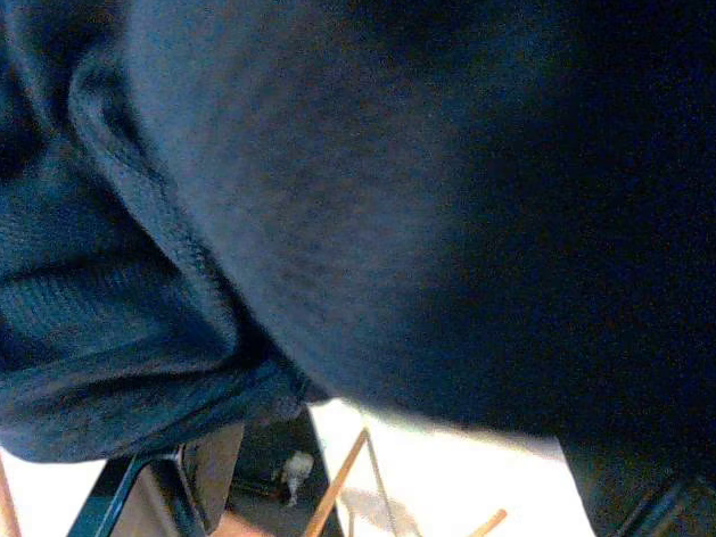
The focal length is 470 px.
**Question:** What's the distance to the surface at column 169, row 399 from the camera position?
**Answer:** 2.4 inches

**Question:** How far away does the surface at column 601, row 492 sit from the point where this was shot?
**Answer:** 2.8 inches

**Question:** Is distance camera to the surface at column 492, row 494 smaller than 20 inches?
**Answer:** no

**Question:** So how far away from us is the surface at column 154, row 397 in this picture?
**Answer:** 2.4 inches

**Question:** Depth of the surface at column 515, row 511 minus depth of the surface at column 92, row 449?
**Answer:** 32.2 inches

**Question:** Let me know the depth of the surface at column 207, row 424.
**Answer:** 2.5 inches

**Question:** Now find how far the surface at column 601, row 492 is from the surface at column 207, row 424.
**Answer:** 2.4 inches

